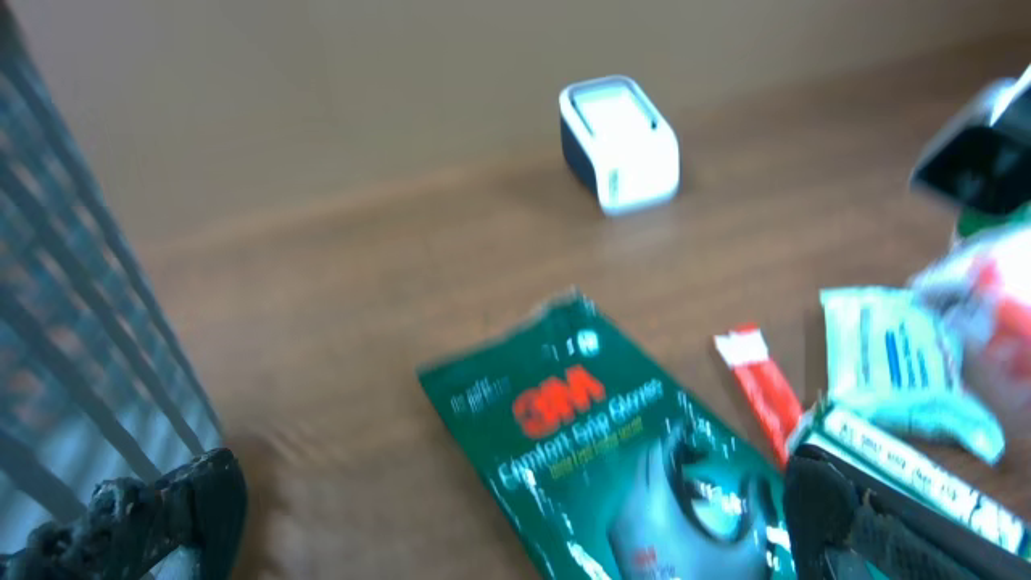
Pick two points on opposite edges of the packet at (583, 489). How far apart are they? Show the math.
Physical size: about 13.0 cm
Edge pixels: (517, 532), (707, 410)
Size in the image = sqrt((707 - 517)^2 + (532 - 410)^2) = 226 px
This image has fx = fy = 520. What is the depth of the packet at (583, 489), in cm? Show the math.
Distance from the camera = focal length * physical size / size in the image = 520 * 13.0 / 226 = 29.9 cm
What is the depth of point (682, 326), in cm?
38.6
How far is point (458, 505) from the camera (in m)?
0.30
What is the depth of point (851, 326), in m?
0.34
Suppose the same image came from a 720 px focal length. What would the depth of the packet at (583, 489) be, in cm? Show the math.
Distance from the camera = focal length * physical size / size in the image = 720 * 13.0 / 226 = 41.4 cm
